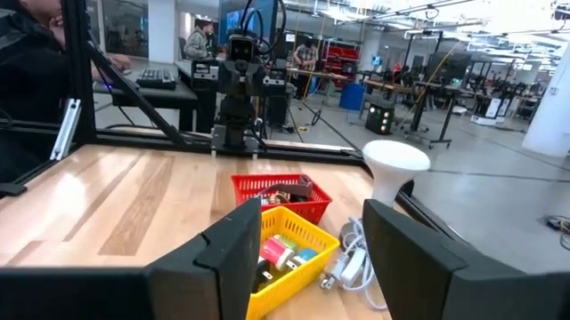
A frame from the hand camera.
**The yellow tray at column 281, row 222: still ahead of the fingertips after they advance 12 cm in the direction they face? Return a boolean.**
true

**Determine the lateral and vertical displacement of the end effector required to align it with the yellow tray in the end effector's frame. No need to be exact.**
left by 2 cm and down by 19 cm

